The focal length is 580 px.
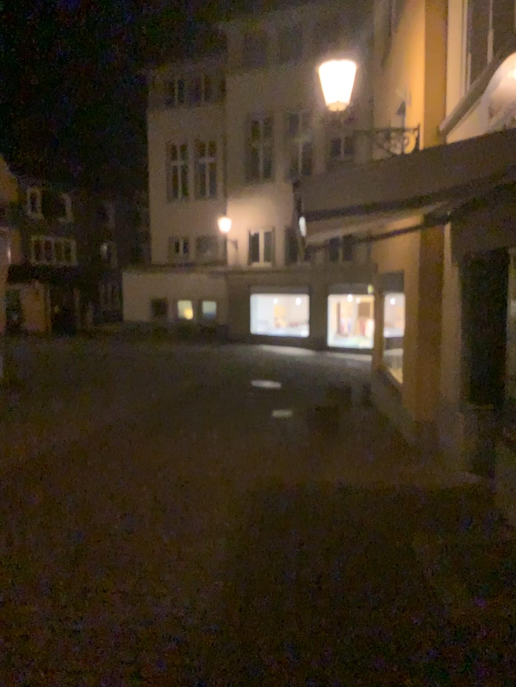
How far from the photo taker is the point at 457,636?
2.80 metres

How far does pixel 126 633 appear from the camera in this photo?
9.23 ft

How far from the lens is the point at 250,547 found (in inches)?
154

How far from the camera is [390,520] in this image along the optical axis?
14.4ft

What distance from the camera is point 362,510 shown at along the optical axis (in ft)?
15.3

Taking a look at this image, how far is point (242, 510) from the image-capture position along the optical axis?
4621 millimetres

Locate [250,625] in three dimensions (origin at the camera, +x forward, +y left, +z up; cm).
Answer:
(296, 4, -148)

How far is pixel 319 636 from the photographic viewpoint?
285 centimetres

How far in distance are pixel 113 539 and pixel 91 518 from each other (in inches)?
16.2

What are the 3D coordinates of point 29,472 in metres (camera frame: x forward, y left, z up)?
(4.92, 1.93, -1.16)

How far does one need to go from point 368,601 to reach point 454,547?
974 mm

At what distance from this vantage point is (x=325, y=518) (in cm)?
452

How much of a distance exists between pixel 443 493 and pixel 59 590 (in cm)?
318

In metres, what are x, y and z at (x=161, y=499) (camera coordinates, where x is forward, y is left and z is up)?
(4.66, 0.77, -1.31)

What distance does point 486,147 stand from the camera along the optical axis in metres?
2.96
